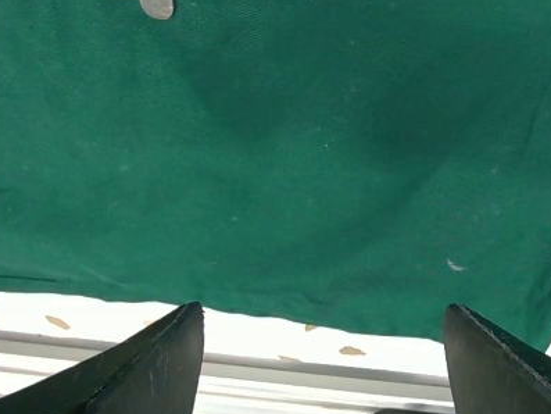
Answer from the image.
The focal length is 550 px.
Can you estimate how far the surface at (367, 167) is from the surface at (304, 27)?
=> 2.0 inches
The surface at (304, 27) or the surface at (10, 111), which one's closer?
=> the surface at (304, 27)
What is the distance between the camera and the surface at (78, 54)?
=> 7.3 inches
